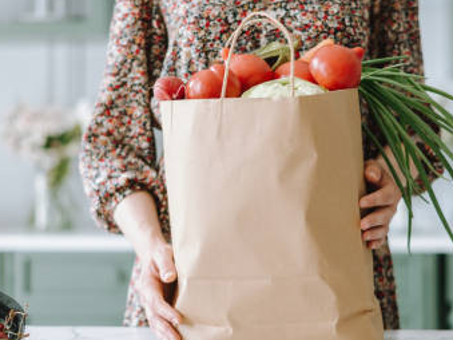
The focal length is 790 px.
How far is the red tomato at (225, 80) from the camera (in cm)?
85.8
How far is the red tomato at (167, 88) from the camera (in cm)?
91.0
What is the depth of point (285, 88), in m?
0.85
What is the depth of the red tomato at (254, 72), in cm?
88.5
